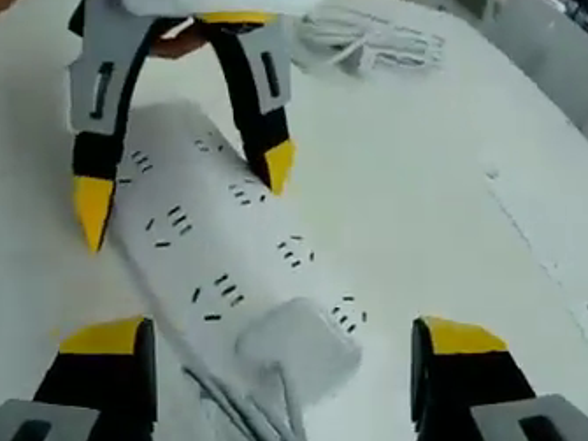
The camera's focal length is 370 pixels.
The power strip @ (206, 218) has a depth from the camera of twenty centimetres.
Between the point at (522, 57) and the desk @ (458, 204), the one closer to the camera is the desk @ (458, 204).
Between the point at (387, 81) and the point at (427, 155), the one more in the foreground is the point at (427, 155).
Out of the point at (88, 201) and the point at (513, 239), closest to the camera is the point at (88, 201).
